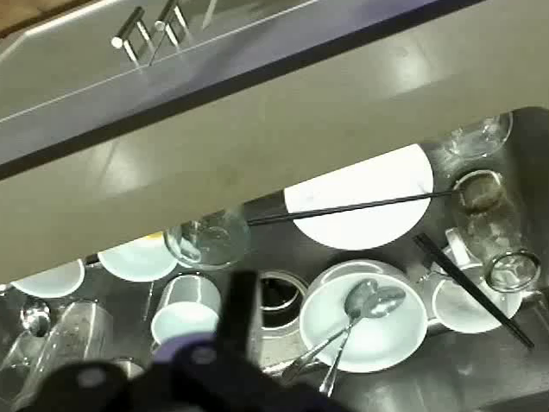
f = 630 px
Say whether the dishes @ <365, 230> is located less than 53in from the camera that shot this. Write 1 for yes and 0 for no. 1
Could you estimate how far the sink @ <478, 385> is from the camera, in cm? Approximately 78.8cm
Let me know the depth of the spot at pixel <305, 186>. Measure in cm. Approximately 68.8cm
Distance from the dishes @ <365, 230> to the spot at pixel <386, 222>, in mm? Approximately 25mm
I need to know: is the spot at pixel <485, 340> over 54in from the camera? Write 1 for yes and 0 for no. 0
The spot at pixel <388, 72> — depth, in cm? Approximately 49.0cm
